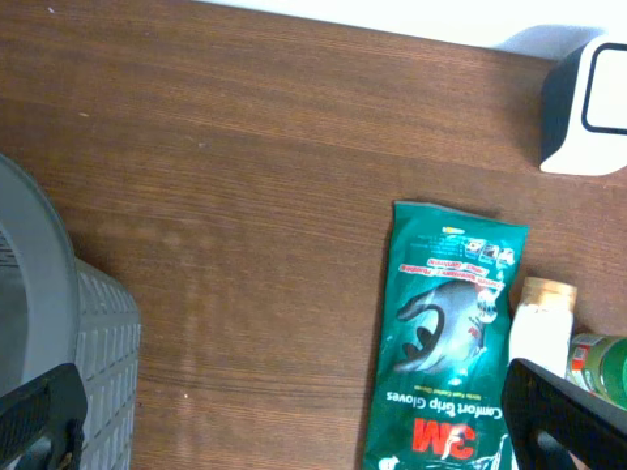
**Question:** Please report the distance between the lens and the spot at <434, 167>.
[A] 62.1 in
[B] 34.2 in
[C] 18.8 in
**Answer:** [C]

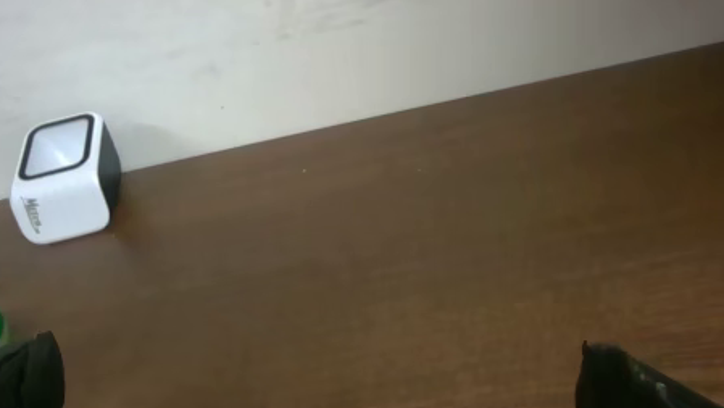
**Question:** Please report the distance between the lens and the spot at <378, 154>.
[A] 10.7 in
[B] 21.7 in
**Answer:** [B]

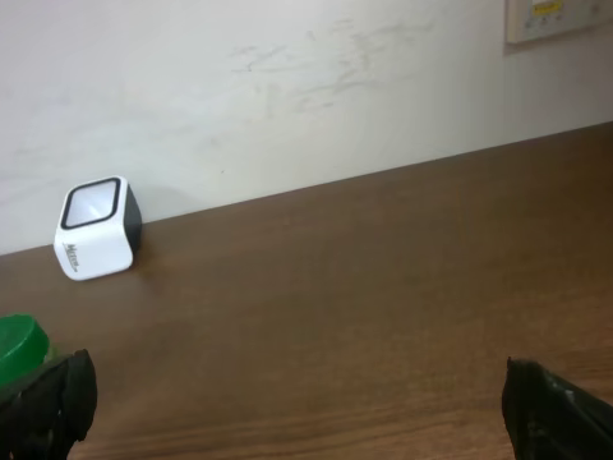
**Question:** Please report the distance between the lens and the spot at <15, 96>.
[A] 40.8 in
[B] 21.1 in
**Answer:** [B]

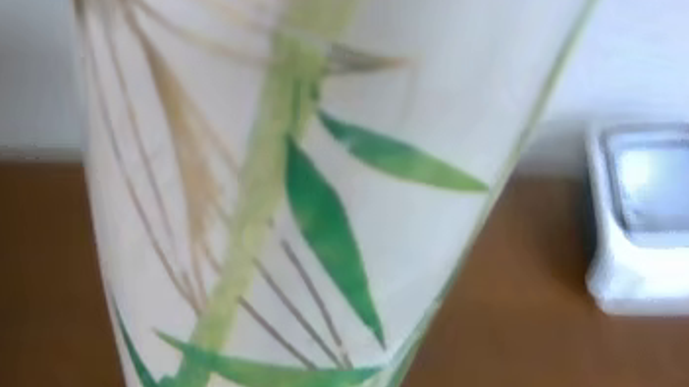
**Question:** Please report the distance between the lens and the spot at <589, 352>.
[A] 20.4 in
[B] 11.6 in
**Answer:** [A]

